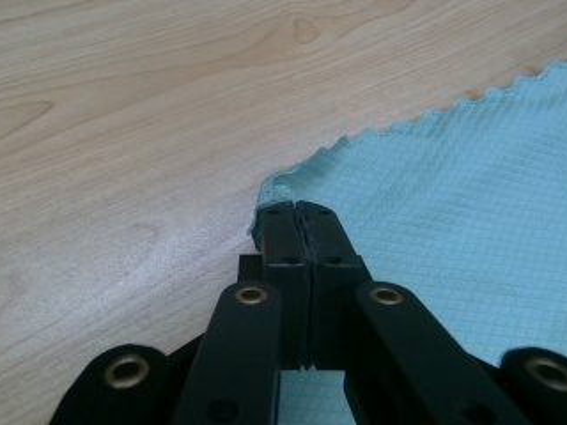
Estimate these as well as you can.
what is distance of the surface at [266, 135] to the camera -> ~14.0 cm
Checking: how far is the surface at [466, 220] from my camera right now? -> ~11.1 cm
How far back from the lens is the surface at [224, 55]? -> ~15.4 cm
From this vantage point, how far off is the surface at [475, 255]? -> ~10.5 cm
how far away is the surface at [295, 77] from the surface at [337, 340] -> ~10.9 cm
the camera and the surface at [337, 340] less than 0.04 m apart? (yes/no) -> No
